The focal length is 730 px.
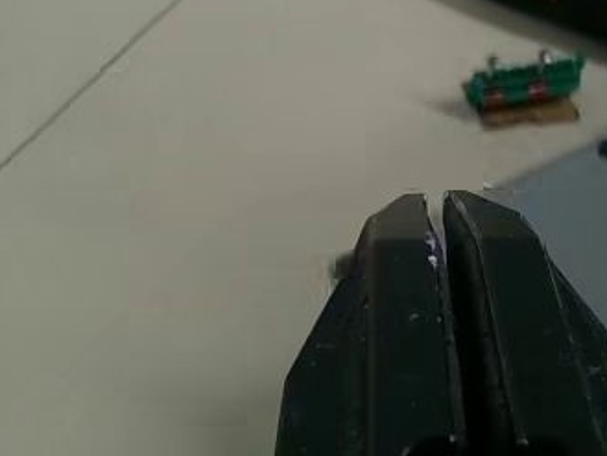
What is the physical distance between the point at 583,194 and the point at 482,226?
0.078m

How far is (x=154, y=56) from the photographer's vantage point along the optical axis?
0.925 feet

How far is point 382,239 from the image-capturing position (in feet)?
0.253

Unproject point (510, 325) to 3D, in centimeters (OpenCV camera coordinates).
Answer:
(1.9, 0.9, 6.5)

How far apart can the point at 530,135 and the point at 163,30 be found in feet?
0.497

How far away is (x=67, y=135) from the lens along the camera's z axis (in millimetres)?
256

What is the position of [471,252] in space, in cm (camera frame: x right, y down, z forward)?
(1.7, 0.2, 7.5)

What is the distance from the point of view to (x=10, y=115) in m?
0.259

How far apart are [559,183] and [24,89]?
20.1cm

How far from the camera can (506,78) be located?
0.257 m

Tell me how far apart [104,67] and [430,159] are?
128 mm

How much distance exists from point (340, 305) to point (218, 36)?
9.34 inches

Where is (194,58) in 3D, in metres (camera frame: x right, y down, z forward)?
(-0.042, -0.067, 0.283)

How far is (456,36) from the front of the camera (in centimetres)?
30.1

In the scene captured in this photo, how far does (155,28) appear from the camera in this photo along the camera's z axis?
0.957 ft

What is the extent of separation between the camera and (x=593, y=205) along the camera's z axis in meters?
0.145

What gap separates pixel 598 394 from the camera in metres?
0.061
